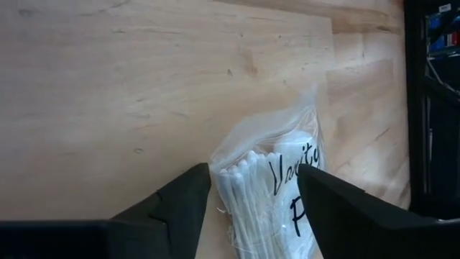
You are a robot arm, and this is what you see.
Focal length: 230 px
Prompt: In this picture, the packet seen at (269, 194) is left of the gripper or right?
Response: right

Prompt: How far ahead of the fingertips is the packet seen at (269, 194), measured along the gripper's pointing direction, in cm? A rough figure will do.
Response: about 1 centimetre

